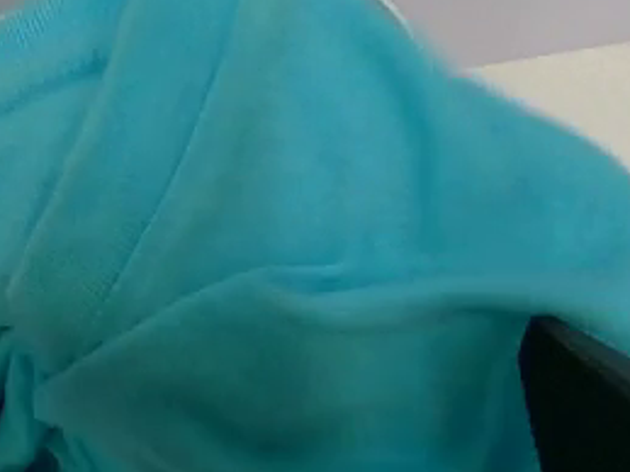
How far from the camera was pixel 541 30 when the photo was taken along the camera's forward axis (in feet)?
1.207

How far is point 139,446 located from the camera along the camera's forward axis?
131 mm

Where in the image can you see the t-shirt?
(259, 361)

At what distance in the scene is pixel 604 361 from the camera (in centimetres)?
12.5

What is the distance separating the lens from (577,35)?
37.6cm

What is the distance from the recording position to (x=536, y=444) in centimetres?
14.6

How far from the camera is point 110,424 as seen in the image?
0.131 meters

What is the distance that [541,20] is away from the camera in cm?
36.3

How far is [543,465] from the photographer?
144 mm
